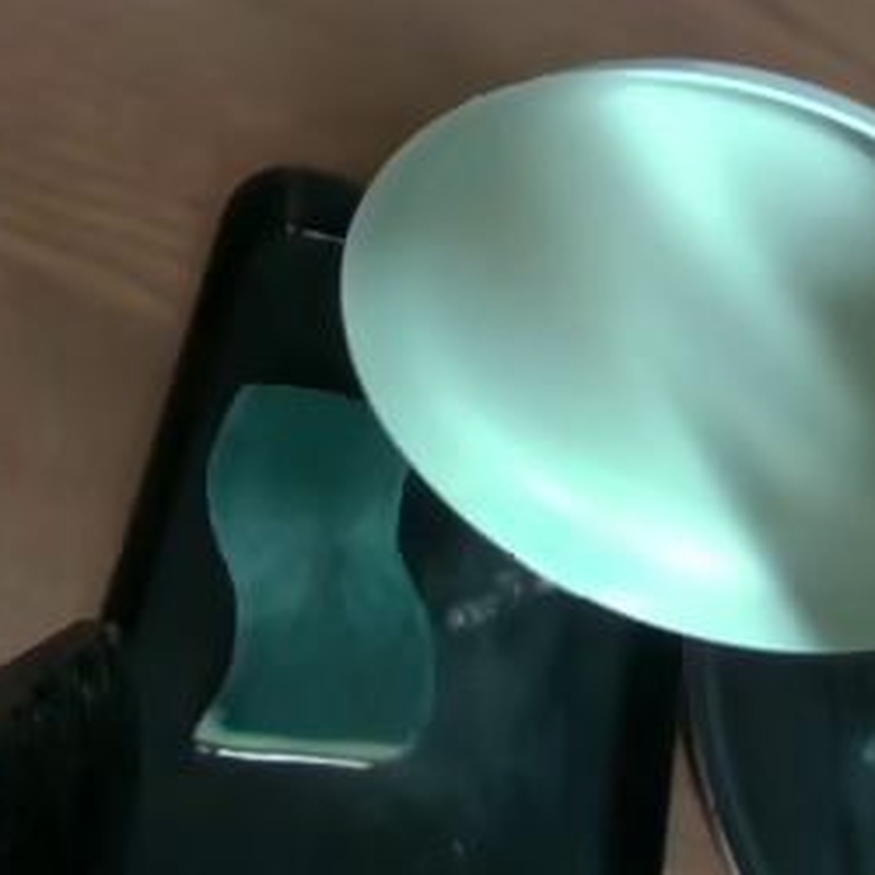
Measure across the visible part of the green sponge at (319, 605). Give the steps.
True size ≈ 12.3 cm
Opposite edges: (313, 760), (328, 393)
Apparent size = sqrt((328 - 313)^2 + (760 - 393)^2) = 367 px
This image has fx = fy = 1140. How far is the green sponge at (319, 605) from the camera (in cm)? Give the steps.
Distance from the camera = focal length * true size / apparent size = 1140 * 12.3 / 367 = 38.2 cm
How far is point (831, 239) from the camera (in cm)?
25.6
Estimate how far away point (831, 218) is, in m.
0.25
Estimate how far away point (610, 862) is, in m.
0.38
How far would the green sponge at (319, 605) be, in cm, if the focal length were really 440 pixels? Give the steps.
Distance from the camera = focal length * true size / apparent size = 440 * 12.3 / 367 = 14.7 cm
